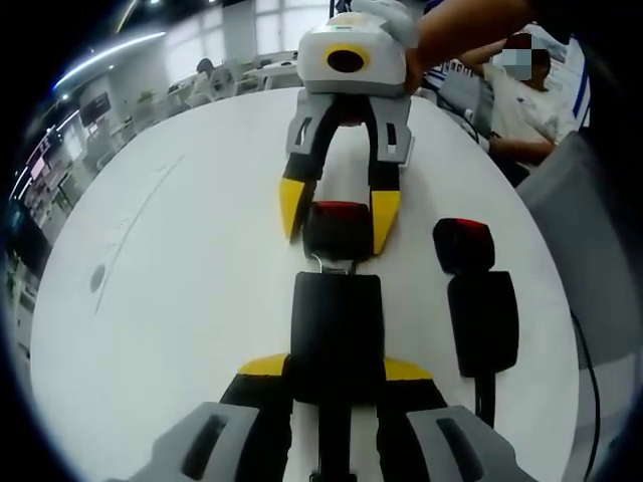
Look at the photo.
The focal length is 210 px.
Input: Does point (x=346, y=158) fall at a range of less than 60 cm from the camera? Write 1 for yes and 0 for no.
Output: 1
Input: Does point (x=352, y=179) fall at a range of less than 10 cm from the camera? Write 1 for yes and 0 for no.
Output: 0
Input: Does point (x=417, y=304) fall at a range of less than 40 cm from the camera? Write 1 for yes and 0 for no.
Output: 1
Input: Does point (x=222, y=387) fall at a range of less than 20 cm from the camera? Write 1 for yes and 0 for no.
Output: 1
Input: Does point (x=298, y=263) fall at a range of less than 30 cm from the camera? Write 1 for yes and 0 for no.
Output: 1
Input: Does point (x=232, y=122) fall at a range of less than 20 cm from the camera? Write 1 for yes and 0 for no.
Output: 0
